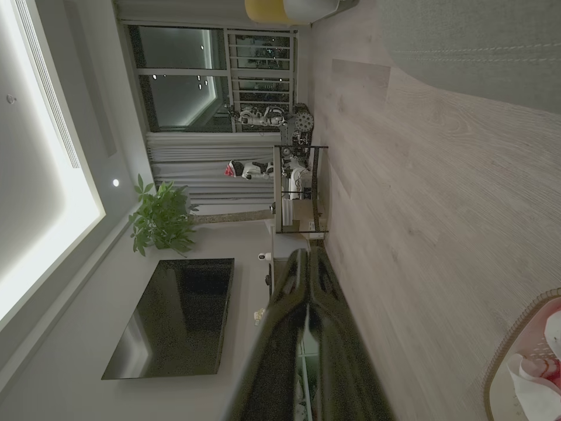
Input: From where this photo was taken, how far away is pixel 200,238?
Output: 359.1 centimetres
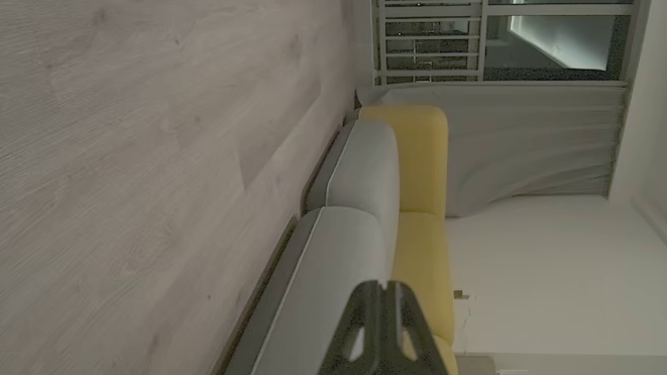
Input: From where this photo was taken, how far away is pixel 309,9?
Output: 233.4 centimetres
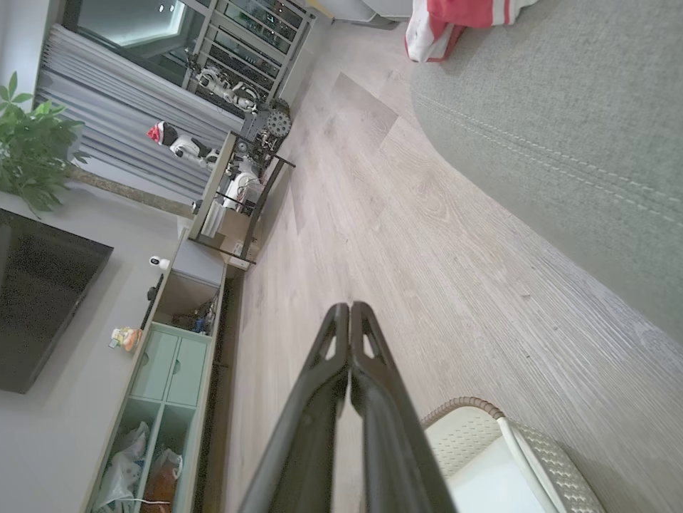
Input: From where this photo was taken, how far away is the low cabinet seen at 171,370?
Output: 172.3 centimetres
